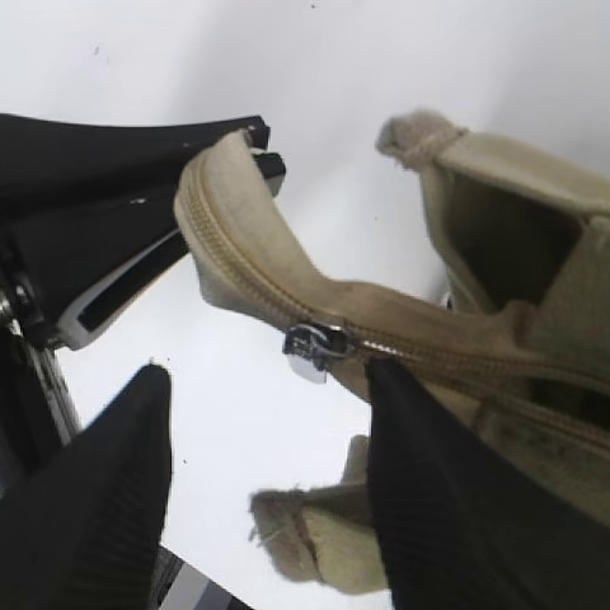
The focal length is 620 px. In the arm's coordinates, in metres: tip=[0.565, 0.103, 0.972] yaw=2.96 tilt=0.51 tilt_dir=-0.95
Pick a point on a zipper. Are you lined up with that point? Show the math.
Zipper: at (248, 272)
Going straight down, the gripper lands at: (410, 302)
Offset right in the image ≈ -0.004 m
Offset up in the image ≈ 0.027 m
Image right, in the arm's axes = (cos(yaw), sin(yaw)) = (cos(2.96), sin(2.96)) = (-0.984, 0.181)
Image up, in the arm's axes = (-sin(yaw), cos(yaw)) = (-0.181, -0.984)
Move = offset right * image right + offset up * image up = -0.004 * (-0.984, 0.181) + 0.027 * (-0.181, -0.984) = (-0.001, -0.027) m
New position = tip + move = (0.565, 0.103) + (-0.001, -0.027) = (0.564, 0.076) m
Distance to move = sqrt((-0.001)^2 + (-0.027)^2) = 0.027 m
Lined up (within 0.02 m)? 0.027 >= 0.02, so no
